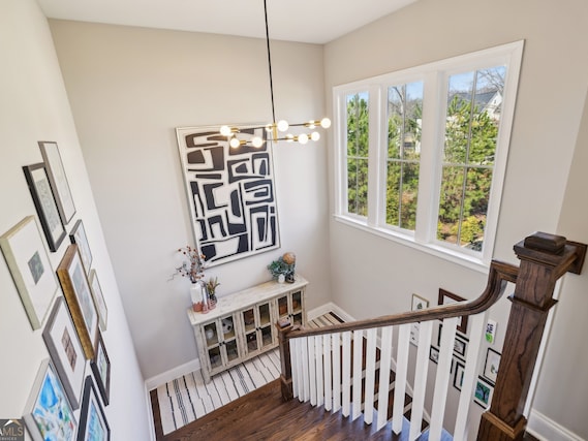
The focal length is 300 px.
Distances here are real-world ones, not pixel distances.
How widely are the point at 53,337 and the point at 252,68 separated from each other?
9.49ft

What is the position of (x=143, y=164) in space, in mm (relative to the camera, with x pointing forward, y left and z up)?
(2749, 1391, 512)

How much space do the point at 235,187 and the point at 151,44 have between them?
1453 millimetres

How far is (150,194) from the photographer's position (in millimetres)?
2832

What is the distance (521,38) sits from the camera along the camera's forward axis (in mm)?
1898

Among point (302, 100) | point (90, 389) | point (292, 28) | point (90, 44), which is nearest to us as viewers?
point (90, 389)

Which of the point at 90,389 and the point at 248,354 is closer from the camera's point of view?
the point at 90,389

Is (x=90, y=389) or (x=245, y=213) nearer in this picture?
(x=90, y=389)

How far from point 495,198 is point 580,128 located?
825 millimetres

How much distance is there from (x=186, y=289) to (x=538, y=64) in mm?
3428

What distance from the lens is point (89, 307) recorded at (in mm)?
1421

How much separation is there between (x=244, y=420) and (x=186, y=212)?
2015mm

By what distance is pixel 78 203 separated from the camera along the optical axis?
72.4 inches

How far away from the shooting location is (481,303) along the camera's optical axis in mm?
1003

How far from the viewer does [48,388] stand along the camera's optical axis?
793mm

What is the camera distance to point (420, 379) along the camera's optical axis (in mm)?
1314

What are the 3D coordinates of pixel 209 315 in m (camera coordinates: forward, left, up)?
(3.15, 0.89, -1.00)

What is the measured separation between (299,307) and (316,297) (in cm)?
55

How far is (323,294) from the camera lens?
170 inches

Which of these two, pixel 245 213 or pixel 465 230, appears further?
pixel 245 213

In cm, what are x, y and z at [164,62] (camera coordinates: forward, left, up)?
(266, 115, 141)

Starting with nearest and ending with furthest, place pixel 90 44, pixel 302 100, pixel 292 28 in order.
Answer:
pixel 90 44 < pixel 292 28 < pixel 302 100

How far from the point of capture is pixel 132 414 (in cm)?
201
